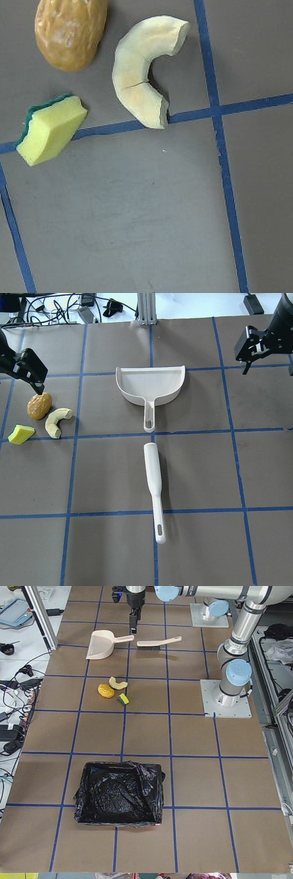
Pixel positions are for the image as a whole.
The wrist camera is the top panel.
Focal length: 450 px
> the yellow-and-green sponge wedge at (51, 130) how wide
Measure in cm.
5
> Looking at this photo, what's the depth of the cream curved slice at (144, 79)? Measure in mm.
430
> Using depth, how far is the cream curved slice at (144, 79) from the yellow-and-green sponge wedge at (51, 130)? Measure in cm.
10
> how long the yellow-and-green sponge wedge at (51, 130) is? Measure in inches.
3
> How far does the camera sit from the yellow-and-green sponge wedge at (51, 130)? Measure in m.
0.41
